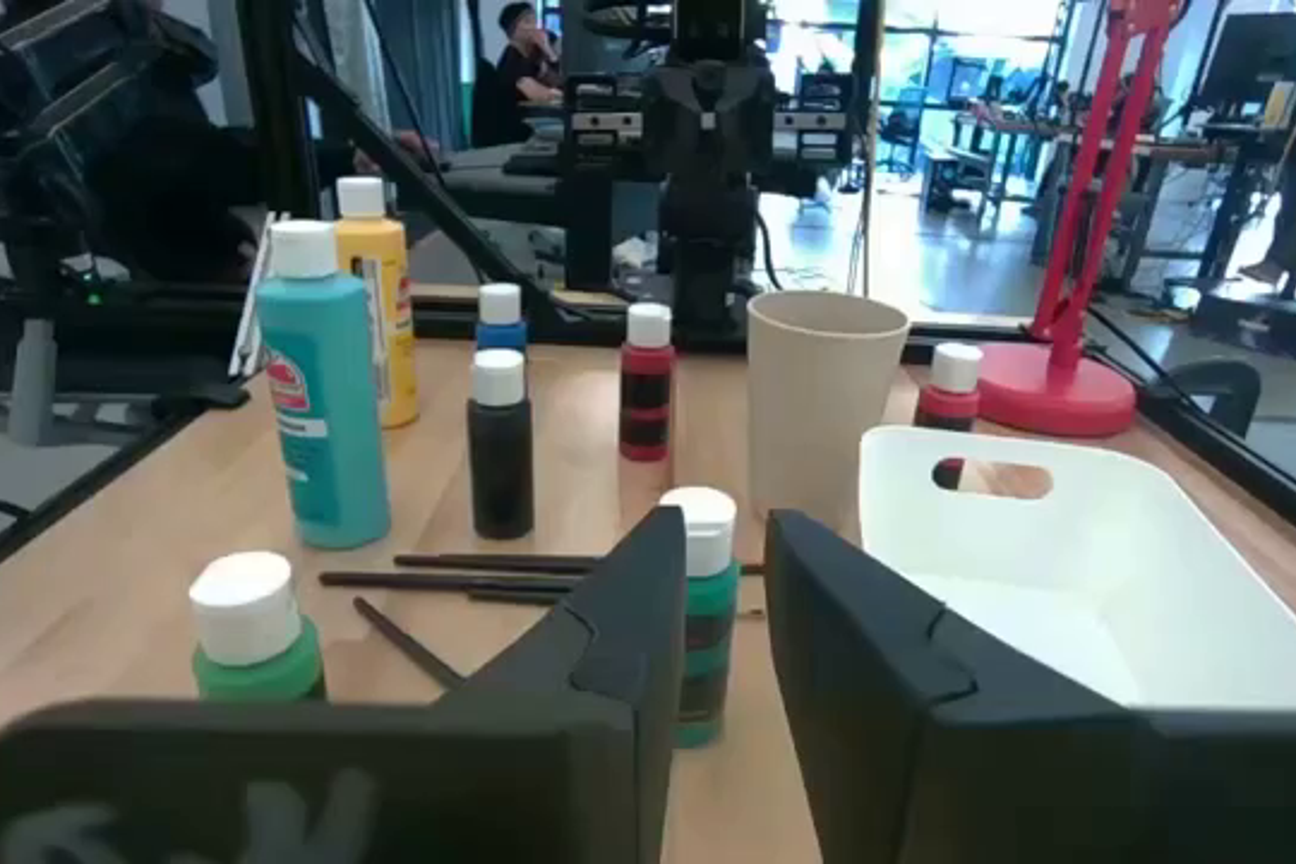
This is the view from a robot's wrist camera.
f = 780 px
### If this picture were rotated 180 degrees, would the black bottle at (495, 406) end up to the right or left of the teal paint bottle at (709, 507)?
Right.

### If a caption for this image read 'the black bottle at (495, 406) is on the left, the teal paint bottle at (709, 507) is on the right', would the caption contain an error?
No.

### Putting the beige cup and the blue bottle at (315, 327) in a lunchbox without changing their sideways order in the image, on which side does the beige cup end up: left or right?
Right.

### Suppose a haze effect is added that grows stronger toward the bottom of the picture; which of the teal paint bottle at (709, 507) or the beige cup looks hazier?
The teal paint bottle.

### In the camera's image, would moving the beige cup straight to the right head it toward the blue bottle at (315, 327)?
No.

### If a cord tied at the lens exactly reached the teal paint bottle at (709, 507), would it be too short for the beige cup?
Yes.

